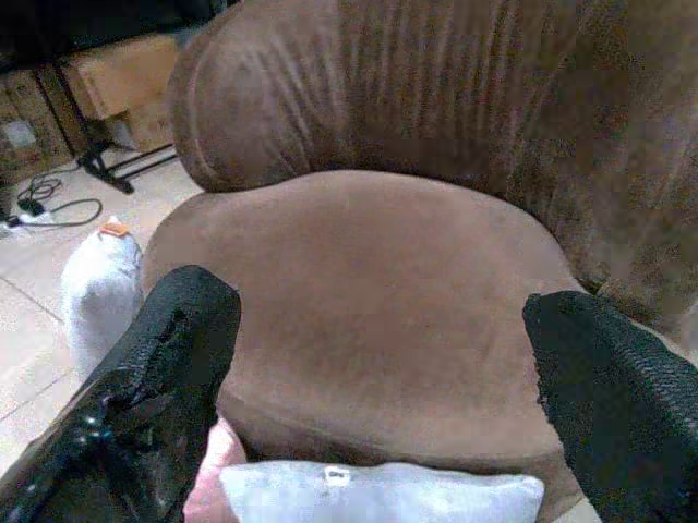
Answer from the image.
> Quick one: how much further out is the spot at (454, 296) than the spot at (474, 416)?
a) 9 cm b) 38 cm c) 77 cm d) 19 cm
a
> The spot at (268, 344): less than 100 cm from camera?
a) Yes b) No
a
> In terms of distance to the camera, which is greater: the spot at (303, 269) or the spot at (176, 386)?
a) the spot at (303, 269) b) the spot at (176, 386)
a
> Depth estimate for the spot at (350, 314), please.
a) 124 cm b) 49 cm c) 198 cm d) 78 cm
b
